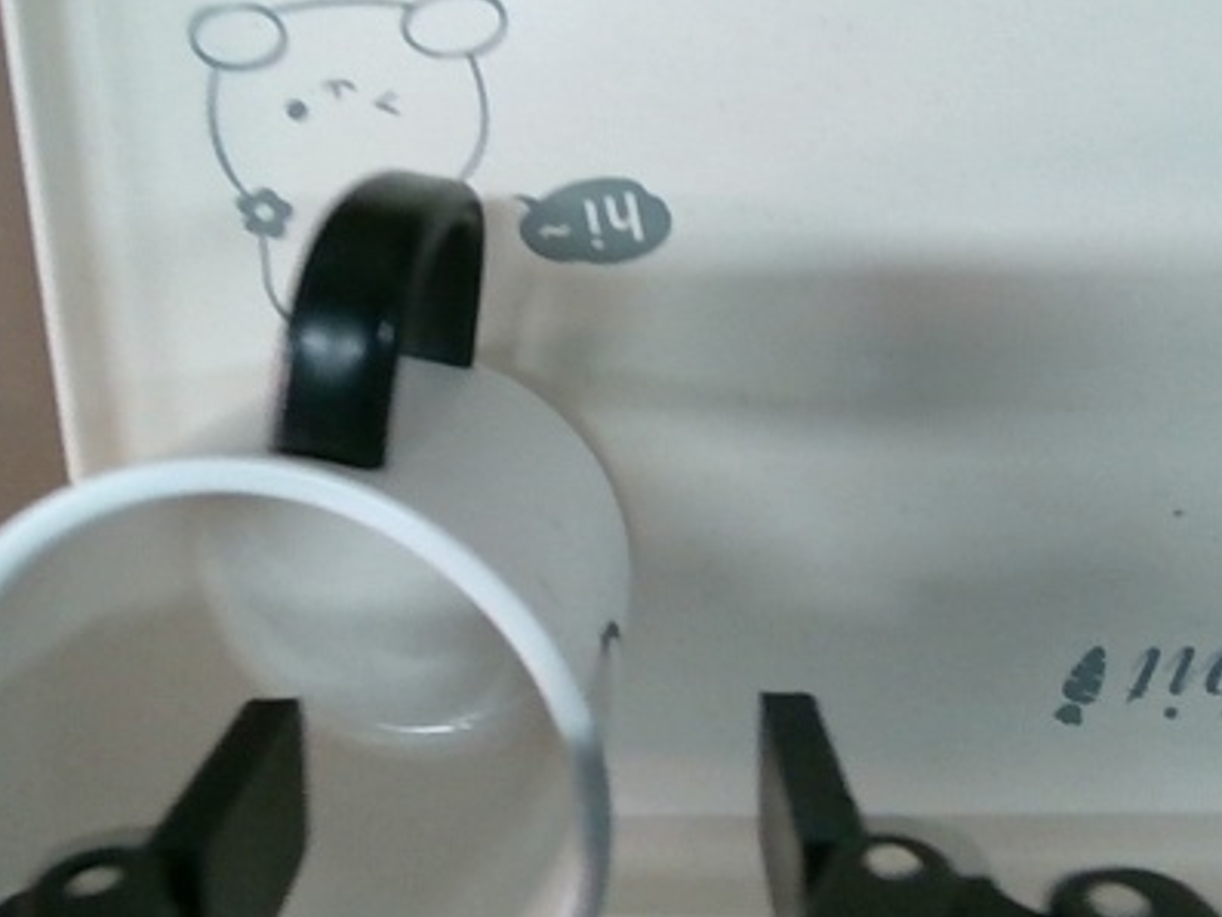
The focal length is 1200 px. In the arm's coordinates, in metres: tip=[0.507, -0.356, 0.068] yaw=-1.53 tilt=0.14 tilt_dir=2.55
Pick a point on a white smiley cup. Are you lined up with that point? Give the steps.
White smiley cup: pixel (457, 764)
Going straight down, the gripper lands at: (583, 548)
Error right in the image ≈ -0.025 m
Error up in the image ≈ -0.040 m
Image right, in the arm's axes = (cos(yaw), sin(yaw)) = (cos(-1.53), sin(-1.53)) = (0.041, -0.999)
Image up, in the arm's axes = (-sin(yaw), cos(yaw)) = (0.999, 0.041)
Move = error right × image right + error up × image up = -0.025 × (0.041, -0.999) + (-0.040) × (0.999, 0.041) = (-0.041, 0.023) m
New position = tip + move = (0.507, -0.356) + (-0.041, 0.023) = (0.466, -0.333) m
Distance to move = √((-0.041)² + 0.023²) = 0.047 m
Lined up (within 0.02 m)? 0.047 ≥ 0.02, so no
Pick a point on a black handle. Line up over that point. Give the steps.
Black handle: pixel (389, 287)
Going straight down, the gripper lands at: (583, 548)
Error right in the image ≈ -0.021 m
Error up in the image ≈ 0.063 m
Image right, in the arm's axes = (cos(yaw), sin(yaw)) = (cos(-1.53), sin(-1.53)) = (0.041, -0.999)
Image up, in the arm's axes = (-sin(yaw), cos(yaw)) = (0.999, 0.041)
Move = error right × image right + error up × image up = -0.021 × (0.041, -0.999) + 0.063 × (0.999, 0.041) = (0.062, 0.024) m
New position = tip + move = (0.507, -0.356) + (0.062, 0.024) = (0.569, -0.332) m
Distance to move = √(0.062² + 0.024²) = 0.066 m
Lined up before moving (within 0.02 m)? 0.066 ≥ 0.02, so no
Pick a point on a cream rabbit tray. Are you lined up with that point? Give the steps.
Cream rabbit tray: pixel (1017, 149)
Going straight down, the gripper lands at: (583, 548)
Error right in the image ≈ 0.079 m
Error up in the image ≈ 0.077 m
Image right, in the arm's axes = (cos(yaw), sin(yaw)) = (cos(-1.53), sin(-1.53)) = (0.041, -0.999)
Image up, in the arm's axes = (-sin(yaw), cos(yaw)) = (0.999, 0.041)
Move = error right × image right + error up × image up = 0.079 × (0.041, -0.999) + 0.077 × (0.999, 0.041) = (0.080, -0.076) m
New position = tip + move = (0.507, -0.356) + (0.080, -0.076) = (0.587, -0.432) m
Distance to move = √(0.080² + (-0.076)²) = 0.110 m
Lined up (within 0.02 m)? 0.110 ≥ 0.02, so no
